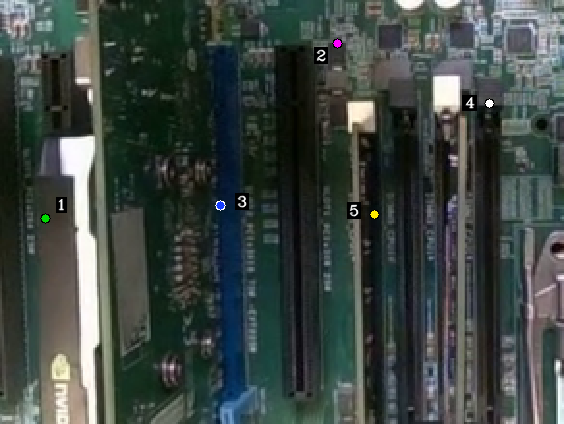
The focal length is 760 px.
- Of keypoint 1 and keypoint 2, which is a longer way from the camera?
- Keypoint 2, I'd say.
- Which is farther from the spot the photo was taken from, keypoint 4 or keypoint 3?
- Keypoint 3 is further.
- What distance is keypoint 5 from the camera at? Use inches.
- It's 7.5 inches away.
